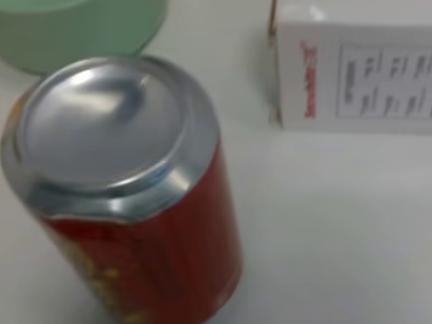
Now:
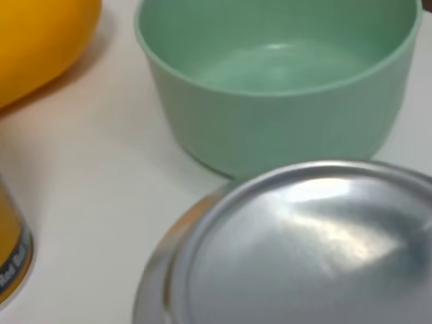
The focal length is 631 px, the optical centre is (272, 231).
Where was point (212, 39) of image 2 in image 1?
out of view
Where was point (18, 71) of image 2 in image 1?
out of view
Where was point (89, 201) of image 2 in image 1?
out of view
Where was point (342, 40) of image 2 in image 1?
out of view
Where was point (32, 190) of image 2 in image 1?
out of view
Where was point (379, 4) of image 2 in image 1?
out of view
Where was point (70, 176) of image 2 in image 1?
out of view
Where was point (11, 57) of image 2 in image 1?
out of view
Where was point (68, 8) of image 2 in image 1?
out of view
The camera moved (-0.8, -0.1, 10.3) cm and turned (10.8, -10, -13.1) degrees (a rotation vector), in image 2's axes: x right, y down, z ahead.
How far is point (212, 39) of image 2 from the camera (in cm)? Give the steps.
Same point in image 1: out of view, so can't triangulate
Estimated depth: about 30.4 cm
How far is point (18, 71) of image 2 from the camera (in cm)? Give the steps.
Same point in image 1: out of view, so can't triangulate
Estimated depth: about 27.9 cm
